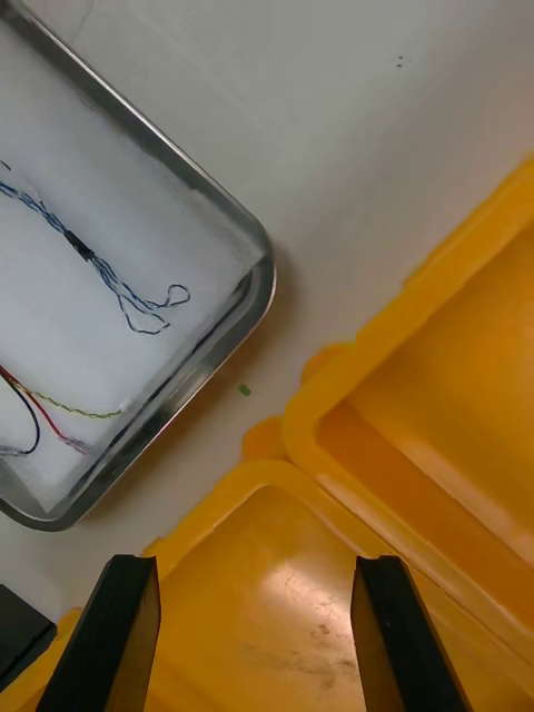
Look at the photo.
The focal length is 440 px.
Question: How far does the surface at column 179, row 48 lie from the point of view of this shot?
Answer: 222 mm

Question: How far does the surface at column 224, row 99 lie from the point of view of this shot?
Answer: 226 mm

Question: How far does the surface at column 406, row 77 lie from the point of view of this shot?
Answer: 211 mm

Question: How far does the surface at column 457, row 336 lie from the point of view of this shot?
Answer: 241 mm

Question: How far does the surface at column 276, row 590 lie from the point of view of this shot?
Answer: 313 mm

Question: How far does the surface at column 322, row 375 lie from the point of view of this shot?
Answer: 193 mm

